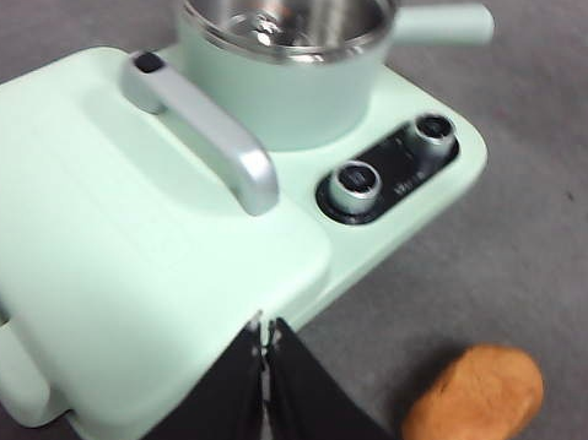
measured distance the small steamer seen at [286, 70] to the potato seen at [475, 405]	22.6 cm
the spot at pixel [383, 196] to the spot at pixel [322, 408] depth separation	30.1 cm
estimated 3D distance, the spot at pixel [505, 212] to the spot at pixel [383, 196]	14.1 cm
